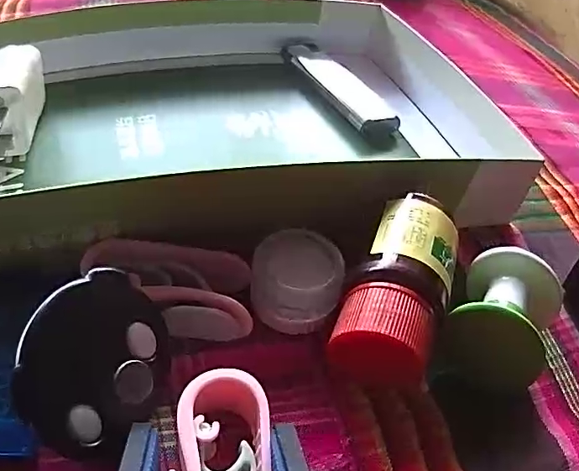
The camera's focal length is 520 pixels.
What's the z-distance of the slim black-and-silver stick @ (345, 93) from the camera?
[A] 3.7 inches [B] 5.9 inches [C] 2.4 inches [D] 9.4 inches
D
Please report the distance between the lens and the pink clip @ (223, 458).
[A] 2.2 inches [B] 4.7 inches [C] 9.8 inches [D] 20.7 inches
B
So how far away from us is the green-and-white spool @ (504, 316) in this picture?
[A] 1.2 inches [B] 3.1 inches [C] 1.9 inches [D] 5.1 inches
D
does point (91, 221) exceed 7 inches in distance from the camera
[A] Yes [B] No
B
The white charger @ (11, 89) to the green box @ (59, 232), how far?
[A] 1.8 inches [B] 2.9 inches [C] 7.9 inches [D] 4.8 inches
B
